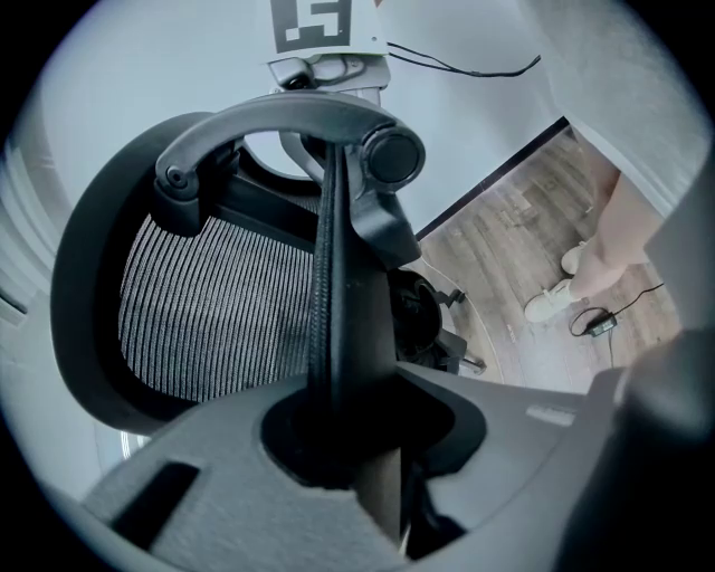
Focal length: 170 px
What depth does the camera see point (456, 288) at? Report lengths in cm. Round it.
97 cm
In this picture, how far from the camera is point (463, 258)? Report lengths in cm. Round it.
95 cm
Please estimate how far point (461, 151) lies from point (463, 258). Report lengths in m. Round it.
0.62 m
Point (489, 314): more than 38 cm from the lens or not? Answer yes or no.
Yes
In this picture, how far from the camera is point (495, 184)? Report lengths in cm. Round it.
80 cm
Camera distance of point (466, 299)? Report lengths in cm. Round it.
90 cm
